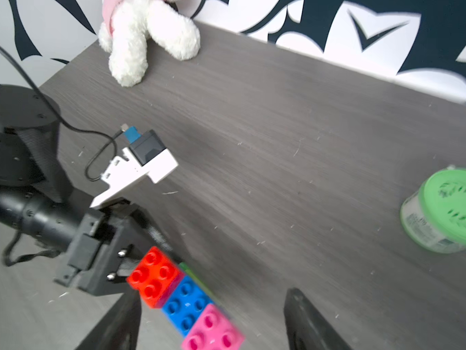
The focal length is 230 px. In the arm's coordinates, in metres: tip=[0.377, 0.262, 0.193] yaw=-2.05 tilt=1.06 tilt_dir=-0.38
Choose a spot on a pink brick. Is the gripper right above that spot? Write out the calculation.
Pink brick: at (212, 338)
Spot straight below the gripper: (252, 318)
Offset right in the picture ~ -0.020 m
Offset up in the picture ~ -0.014 m
Picture right, in the arm's axes = (cos(yaw), sin(yaw)) = (cos(-2.05), sin(-2.05)) = (-0.461, -0.887)
Picture up, in the arm's axes = (-sin(yaw), cos(yaw)) = (0.887, -0.461)
Move = offset right * picture right + offset up * picture up = -0.020 * (-0.461, -0.887) + (-0.014) * (0.887, -0.461) = (-0.003, 0.024) m
Goal = tip + move = (0.377, 0.262) + (-0.003, 0.024) = (0.374, 0.286) m
Length of the move = sqrt((-0.003)**2 + 0.024**2) = 0.024 m
Lined up (within 0.02 m)? 0.024 >= 0.02, so no
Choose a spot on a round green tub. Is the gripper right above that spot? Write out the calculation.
Round green tub: at (463, 206)
Spot straight below the gripper: (252, 318)
Offset right in the picture ~ 0.204 m
Offset up in the picture ~ 0.081 m
Picture right, in the arm's axes = (cos(yaw), sin(yaw)) = (cos(-2.05), sin(-2.05)) = (-0.461, -0.887)
Picture up, in the arm's axes = (-sin(yaw), cos(yaw)) = (0.887, -0.461)
Move = offset right * picture right + offset up * picture up = 0.204 * (-0.461, -0.887) + 0.081 * (0.887, -0.461) = (-0.022, -0.218) m
Goal = tip + move = (0.377, 0.262) + (-0.022, -0.218) = (0.355, 0.044) m
Length of the move = sqrt((-0.022)**2 + (-0.218)**2) = 0.219 m
Lined up (within 0.02 m)? 0.219 >= 0.02, so no
